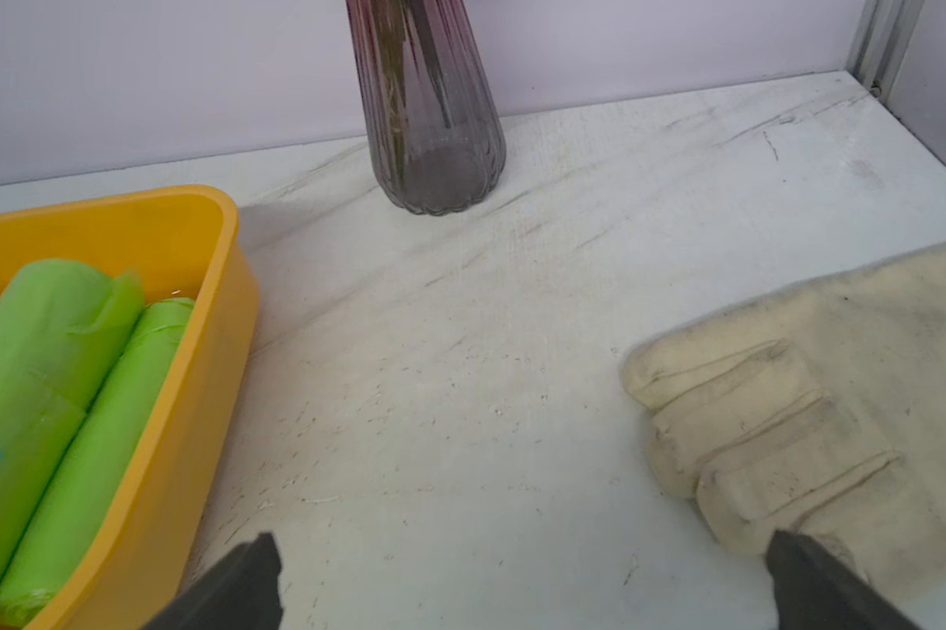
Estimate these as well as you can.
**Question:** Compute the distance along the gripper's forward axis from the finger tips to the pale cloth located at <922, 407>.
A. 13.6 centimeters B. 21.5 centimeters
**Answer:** A

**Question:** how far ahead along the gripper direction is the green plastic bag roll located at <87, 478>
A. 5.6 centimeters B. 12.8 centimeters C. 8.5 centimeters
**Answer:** C

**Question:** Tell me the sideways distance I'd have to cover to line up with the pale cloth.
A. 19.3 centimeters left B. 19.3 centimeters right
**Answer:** B

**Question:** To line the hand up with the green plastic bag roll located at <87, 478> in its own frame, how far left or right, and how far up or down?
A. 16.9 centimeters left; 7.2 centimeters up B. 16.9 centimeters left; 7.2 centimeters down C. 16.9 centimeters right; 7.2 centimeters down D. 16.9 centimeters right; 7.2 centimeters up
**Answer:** B

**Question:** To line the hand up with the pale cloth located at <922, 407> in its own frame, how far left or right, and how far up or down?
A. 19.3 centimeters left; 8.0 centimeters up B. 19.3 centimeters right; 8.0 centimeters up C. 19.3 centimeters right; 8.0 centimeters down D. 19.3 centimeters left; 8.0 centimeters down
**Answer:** C

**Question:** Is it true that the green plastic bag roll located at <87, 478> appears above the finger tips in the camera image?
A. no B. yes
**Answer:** B

